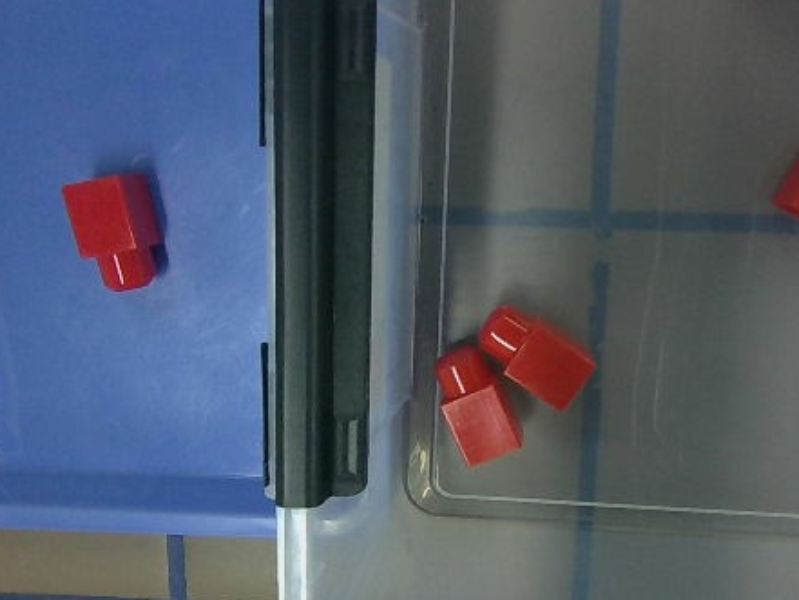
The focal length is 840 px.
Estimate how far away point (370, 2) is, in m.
0.27
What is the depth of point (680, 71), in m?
0.42
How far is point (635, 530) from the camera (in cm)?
47.4
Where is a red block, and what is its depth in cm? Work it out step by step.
Position in the image: (111, 209)
Edges: (102, 178), (130, 289)
Span in the image = √((130 − 102)² + (289 − 178)²) = 114 px
True span ≈ 5.7 cm
Distance = focal length × true span ÷ span in the image = 840 × 5.7 ÷ 114 = 42.0 cm
